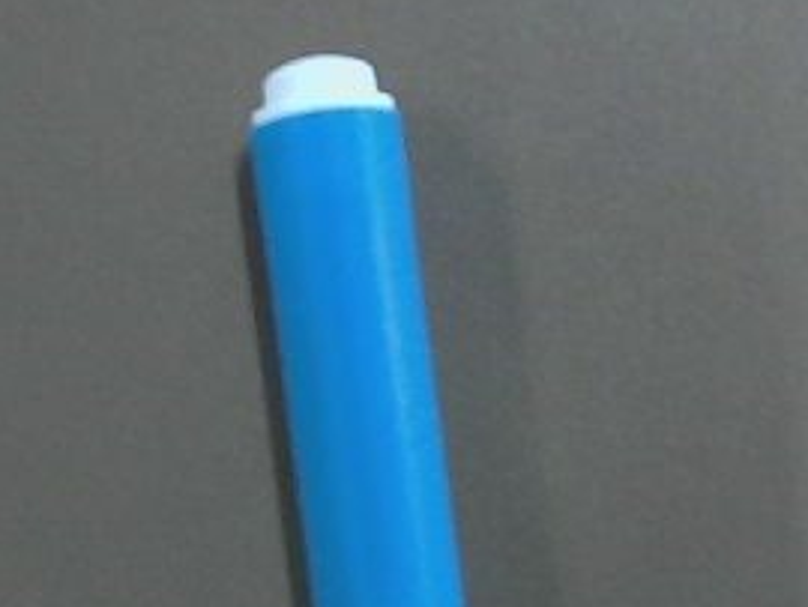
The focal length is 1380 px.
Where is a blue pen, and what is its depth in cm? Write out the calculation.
Pixel: (327, 136)
Edges: (304, 529), (450, 509)
Apparent size = sqrt((450 - 304)**2 + (529 - 509)**2) = 147 px
Physical size ~ 1.5 cm
Depth = focal length * physical size / apparent size = 1380 * 1.5 / 147 = 14.1 cm
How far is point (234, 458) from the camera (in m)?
0.15
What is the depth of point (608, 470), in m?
0.15
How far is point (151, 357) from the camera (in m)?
0.15
